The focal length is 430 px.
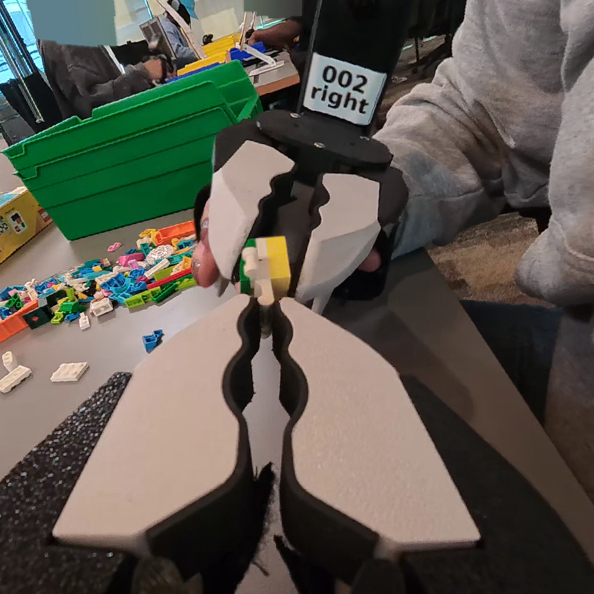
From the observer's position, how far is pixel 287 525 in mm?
73

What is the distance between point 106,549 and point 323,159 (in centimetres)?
19.6

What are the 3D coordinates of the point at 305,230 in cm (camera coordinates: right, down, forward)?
(0.3, -3.1, 21.6)

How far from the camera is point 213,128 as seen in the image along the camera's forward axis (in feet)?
1.650

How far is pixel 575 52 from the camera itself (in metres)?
0.216

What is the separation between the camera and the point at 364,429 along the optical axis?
0.081 meters

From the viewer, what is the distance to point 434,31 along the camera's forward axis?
3580 mm

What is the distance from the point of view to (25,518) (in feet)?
0.196

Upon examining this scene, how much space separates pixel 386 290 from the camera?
29.9 centimetres

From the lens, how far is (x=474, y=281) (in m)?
1.559

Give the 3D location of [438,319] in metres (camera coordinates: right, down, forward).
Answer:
(0.081, 0.014, 0.259)

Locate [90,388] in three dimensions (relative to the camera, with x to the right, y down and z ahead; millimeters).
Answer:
(-142, 63, 283)

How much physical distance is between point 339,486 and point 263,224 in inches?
4.70

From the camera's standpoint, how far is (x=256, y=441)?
8.32 inches
